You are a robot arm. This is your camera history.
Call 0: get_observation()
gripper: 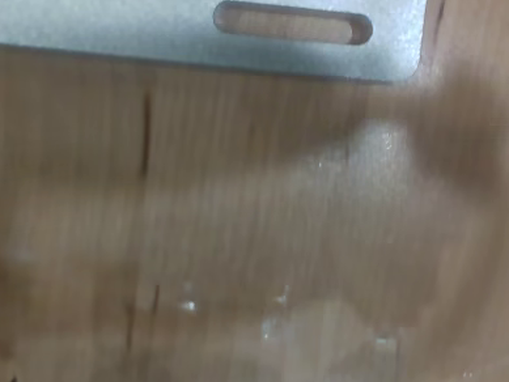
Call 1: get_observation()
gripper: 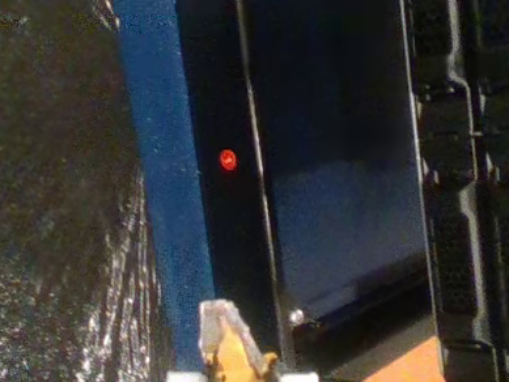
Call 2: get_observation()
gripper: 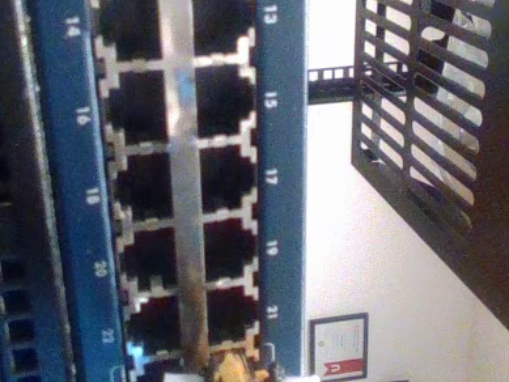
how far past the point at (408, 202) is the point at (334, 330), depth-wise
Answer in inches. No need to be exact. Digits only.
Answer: 133
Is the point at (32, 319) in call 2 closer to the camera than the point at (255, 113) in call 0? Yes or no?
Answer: Yes
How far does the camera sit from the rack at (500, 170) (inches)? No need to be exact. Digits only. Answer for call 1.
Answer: 13
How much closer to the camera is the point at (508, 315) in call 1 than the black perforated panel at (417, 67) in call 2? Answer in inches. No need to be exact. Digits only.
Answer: 5
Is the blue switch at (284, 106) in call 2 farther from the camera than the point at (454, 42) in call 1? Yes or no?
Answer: No
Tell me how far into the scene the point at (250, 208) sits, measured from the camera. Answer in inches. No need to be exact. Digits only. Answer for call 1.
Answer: 17
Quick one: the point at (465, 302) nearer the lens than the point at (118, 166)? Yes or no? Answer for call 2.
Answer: No
